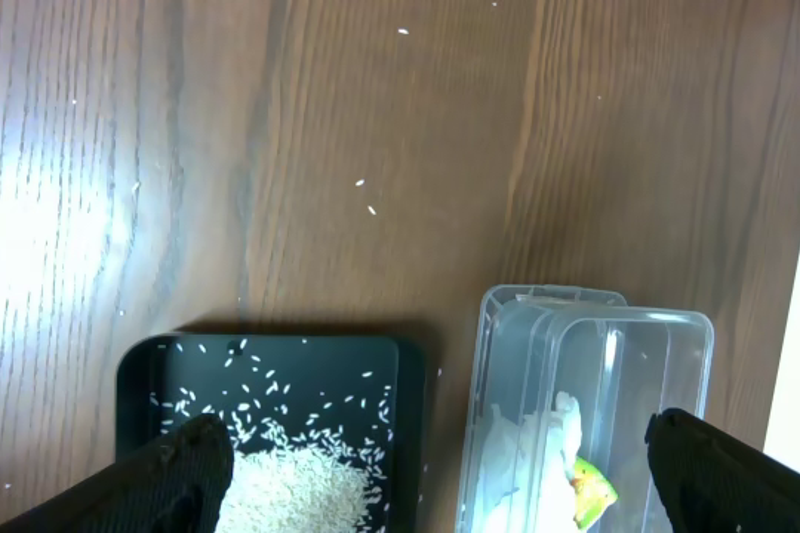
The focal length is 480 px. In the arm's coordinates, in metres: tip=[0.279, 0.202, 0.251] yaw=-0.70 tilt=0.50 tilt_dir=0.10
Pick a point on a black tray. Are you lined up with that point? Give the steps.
Black tray: at (319, 363)
Where the gripper would land: (302, 275)
Offset right in the picture: about 0.010 m
Offset up in the picture: about -0.063 m
Picture right, in the arm's axes = (cos(yaw), sin(yaw)) = (cos(-0.70), sin(-0.70)) = (0.765, -0.644)
Picture up, in the arm's axes = (-sin(yaw), cos(yaw)) = (0.644, 0.765)
Move = offset right * picture right + offset up * picture up = 0.010 * (0.765, -0.644) + (-0.063) * (0.644, 0.765) = (-0.033, -0.055) m
Target = tip + move = (0.279, 0.202) + (-0.033, -0.055) = (0.246, 0.147) m
Distance to move = sqrt((-0.033)^2 + (-0.055)^2) = 0.064 m
Lined up (within 0.02 m)? 0.064 >= 0.02, so no
